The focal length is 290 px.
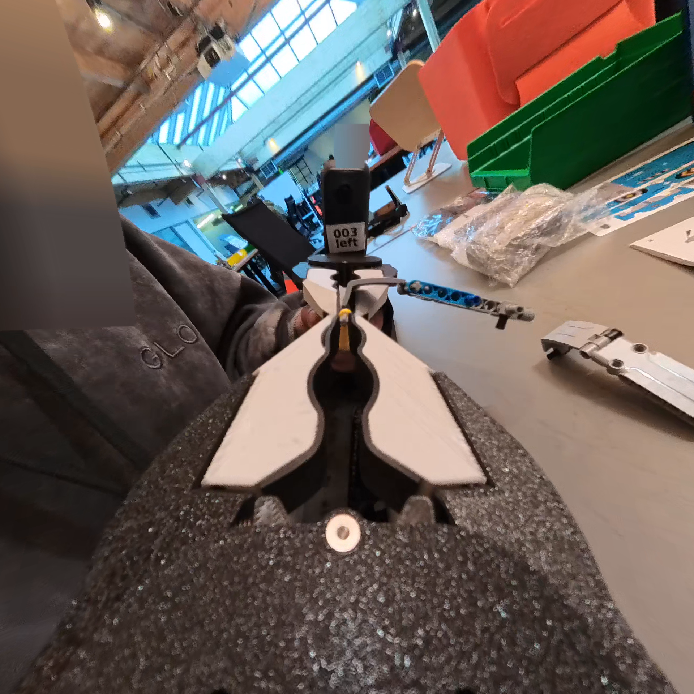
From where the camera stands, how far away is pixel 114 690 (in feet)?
0.12

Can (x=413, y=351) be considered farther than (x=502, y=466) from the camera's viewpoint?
Yes

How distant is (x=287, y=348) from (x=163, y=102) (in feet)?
19.14

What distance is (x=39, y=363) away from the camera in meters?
0.18

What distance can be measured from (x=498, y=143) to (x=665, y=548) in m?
0.66

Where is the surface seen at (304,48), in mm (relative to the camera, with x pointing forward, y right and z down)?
(4932, -725, -5048)

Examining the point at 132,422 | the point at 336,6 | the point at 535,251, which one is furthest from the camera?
the point at 336,6

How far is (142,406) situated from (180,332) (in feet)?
0.33

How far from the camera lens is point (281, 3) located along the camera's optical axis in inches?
173.47

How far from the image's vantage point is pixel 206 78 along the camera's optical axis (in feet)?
12.15

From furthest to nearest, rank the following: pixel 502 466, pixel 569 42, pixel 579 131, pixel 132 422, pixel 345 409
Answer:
pixel 569 42
pixel 579 131
pixel 345 409
pixel 132 422
pixel 502 466

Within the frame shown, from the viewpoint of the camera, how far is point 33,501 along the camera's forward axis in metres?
0.16

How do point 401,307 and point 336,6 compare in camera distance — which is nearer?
point 401,307

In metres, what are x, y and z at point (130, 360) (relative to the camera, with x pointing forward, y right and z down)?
(0.240, -0.178, 0.011)

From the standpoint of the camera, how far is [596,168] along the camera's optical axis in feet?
1.38

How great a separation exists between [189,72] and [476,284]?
5.55 m

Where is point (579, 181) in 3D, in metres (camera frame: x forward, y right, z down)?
(0.428, 0.341, -0.243)

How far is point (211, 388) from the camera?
0.990 ft

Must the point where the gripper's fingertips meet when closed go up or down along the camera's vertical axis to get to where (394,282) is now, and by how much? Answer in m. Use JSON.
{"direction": "up", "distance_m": 0.022}

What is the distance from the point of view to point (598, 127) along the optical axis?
1.269ft

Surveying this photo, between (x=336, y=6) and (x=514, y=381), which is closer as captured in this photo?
(x=514, y=381)

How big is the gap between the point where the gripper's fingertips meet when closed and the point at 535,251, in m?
0.29

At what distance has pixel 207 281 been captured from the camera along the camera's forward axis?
39.8 cm

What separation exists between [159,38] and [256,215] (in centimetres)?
453.6

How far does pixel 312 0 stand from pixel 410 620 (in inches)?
278.14

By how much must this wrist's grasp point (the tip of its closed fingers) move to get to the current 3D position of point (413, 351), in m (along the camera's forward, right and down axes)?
(0.187, 0.078, 0.020)

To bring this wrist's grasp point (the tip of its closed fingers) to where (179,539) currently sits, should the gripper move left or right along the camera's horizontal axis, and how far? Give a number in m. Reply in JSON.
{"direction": "left", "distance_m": 0.030}
